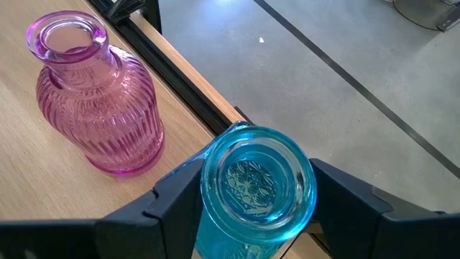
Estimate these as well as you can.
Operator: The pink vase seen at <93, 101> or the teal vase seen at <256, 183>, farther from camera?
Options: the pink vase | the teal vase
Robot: the pink vase
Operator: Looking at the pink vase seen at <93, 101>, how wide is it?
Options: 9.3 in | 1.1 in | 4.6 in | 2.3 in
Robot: 2.3 in
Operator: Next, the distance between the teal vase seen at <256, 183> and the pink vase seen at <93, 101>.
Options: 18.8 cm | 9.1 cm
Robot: 9.1 cm
